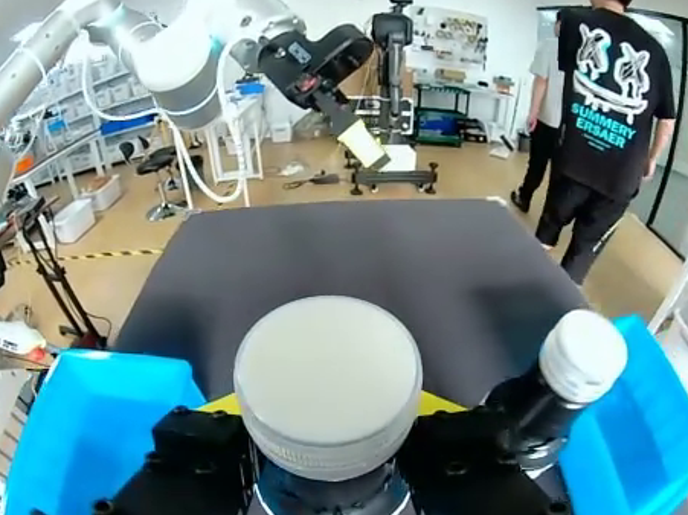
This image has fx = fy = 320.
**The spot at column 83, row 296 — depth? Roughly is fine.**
1.5 m

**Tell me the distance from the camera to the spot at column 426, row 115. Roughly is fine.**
3.5 m

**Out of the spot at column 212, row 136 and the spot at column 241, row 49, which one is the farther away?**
The spot at column 212, row 136

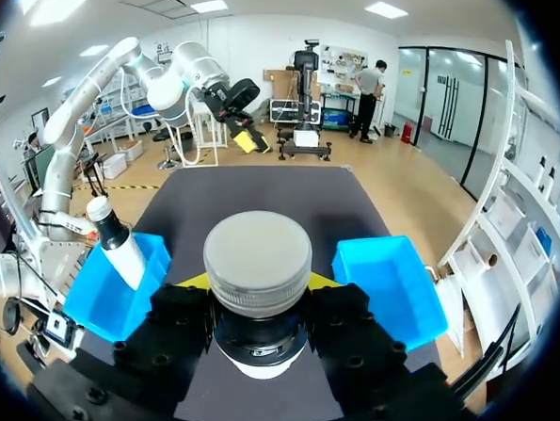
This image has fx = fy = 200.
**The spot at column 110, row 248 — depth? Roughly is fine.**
0.2 m

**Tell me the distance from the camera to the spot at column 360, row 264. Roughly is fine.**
0.4 m

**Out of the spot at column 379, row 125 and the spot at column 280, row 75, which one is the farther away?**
The spot at column 379, row 125

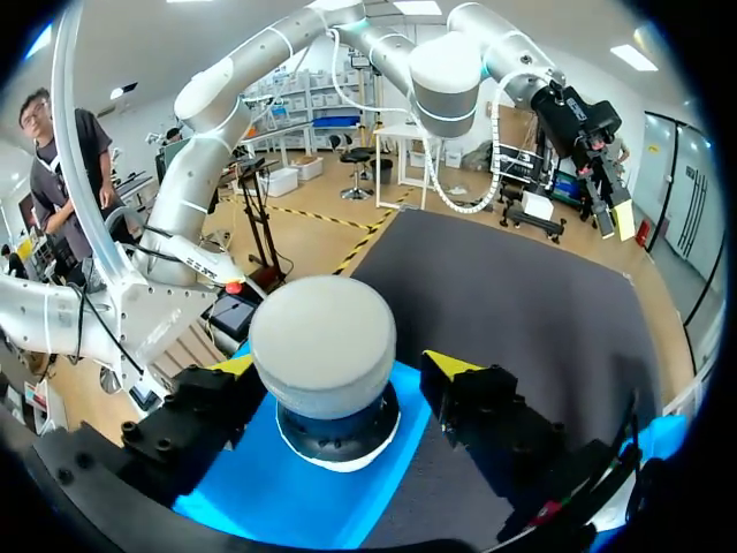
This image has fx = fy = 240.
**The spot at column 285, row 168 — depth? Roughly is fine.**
2.6 m

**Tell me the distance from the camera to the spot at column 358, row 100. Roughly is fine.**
3.2 m

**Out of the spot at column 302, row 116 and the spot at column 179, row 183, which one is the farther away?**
The spot at column 302, row 116

